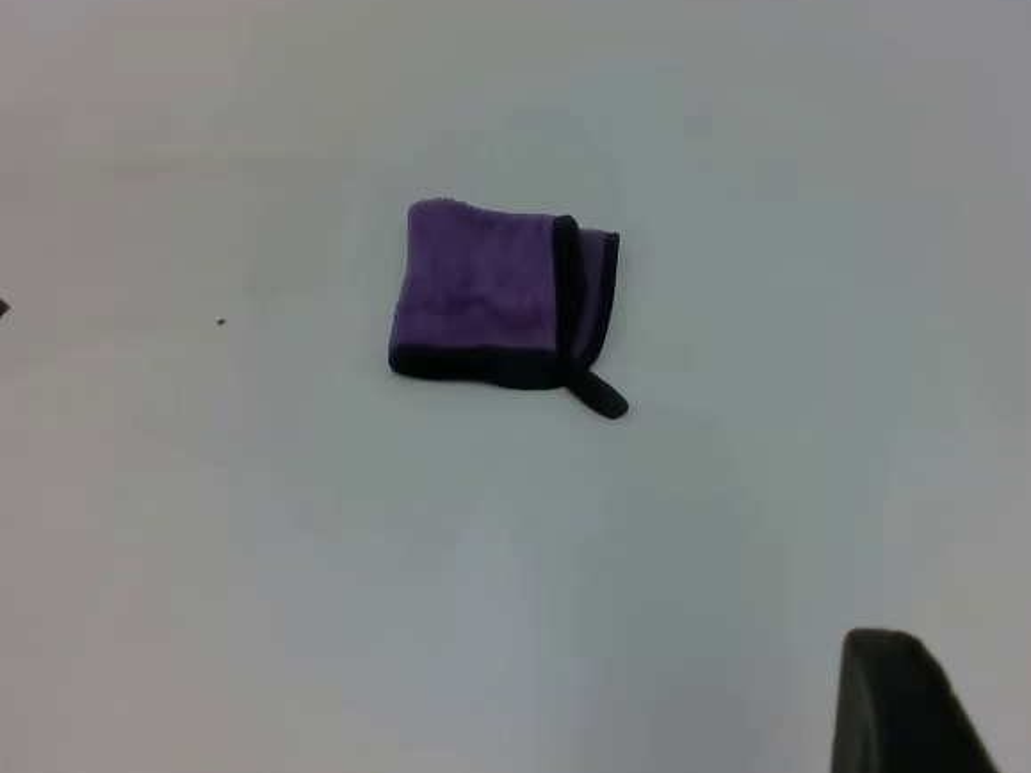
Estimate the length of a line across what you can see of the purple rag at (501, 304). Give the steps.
Actual size ≈ 11.1 cm
Endpoints: (402, 290), (607, 319)
Size in the image = √((607 - 402)² + (319 - 290)²) = 207 px
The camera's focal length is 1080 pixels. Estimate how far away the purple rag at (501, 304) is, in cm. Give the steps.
Depth = focal length · actual size / size in the image = 1080 · 11.1 / 207 = 57.9 cm
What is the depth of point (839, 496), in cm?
53.8
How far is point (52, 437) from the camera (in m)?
0.546
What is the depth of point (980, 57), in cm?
71.3
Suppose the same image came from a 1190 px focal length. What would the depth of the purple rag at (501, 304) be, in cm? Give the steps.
Depth = focal length · actual size / size in the image = 1190 · 11.1 / 207 = 63.8 cm
